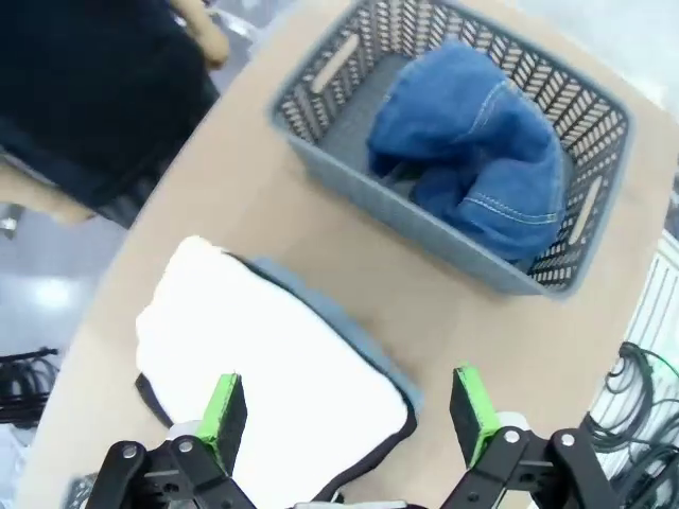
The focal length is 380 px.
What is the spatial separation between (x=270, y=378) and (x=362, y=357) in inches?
3.03

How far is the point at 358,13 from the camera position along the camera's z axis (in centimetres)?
33.4

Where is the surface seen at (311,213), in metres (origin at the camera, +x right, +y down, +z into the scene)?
(-0.030, -0.049, 0.428)

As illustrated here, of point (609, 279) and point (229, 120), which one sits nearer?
point (609, 279)

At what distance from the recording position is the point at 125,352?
1.397 ft

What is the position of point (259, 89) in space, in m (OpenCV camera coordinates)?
(-0.103, -0.219, 0.461)

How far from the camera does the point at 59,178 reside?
50.1 cm

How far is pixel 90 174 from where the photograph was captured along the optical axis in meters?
0.523

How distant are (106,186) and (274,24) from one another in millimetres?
1163

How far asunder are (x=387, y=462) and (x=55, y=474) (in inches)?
19.91

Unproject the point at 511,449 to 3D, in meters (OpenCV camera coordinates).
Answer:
(0.046, 0.051, 0.086)

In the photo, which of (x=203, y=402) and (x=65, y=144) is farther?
(x=65, y=144)

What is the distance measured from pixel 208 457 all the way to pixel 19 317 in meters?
2.072

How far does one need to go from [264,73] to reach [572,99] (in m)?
0.378

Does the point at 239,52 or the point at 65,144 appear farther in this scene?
the point at 239,52

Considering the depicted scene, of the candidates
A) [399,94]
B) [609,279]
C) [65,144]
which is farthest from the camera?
[65,144]

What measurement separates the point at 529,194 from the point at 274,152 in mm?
295

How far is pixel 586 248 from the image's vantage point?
27.5 centimetres

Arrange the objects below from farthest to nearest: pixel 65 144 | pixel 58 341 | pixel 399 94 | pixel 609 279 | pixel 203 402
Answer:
pixel 58 341, pixel 65 144, pixel 609 279, pixel 203 402, pixel 399 94

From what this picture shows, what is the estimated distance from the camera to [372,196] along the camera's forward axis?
33.2 centimetres

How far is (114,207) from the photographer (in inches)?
24.40

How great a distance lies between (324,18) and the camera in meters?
0.470

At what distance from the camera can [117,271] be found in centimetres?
44.4
